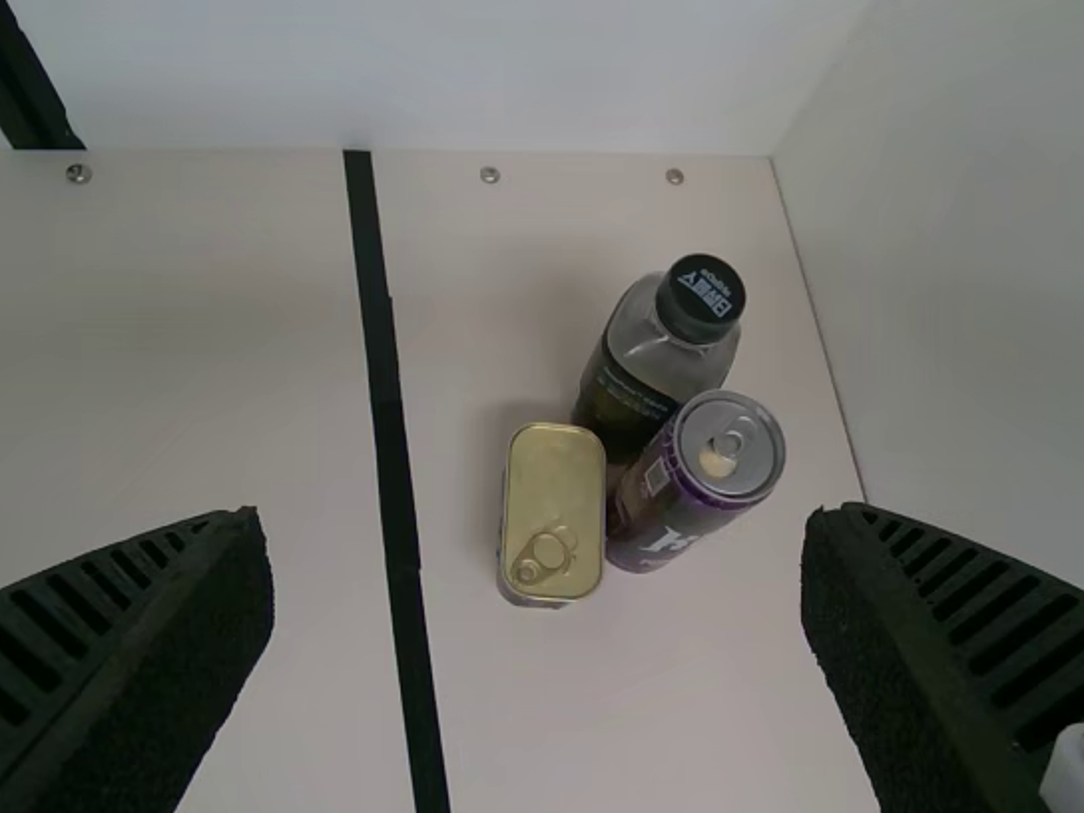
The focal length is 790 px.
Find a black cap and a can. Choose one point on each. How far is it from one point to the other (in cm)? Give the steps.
Black cap: at (700, 299), depth ~ 35.9 cm
Can: at (714, 463), depth ~ 35.2 cm
Offset across the image ~ 7.5 cm
Depth offset = 35.9 - 35.2 = 0.7 cm
Total distance = sqrt(offset across the image**2 + depth offset**2) = sqrt(7.5**2 + 0.7**2) = 7.5 cm
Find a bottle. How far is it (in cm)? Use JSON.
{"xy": [668, 343], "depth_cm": 37.9}
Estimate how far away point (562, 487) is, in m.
0.440
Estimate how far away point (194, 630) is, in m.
0.088
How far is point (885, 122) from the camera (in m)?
0.490
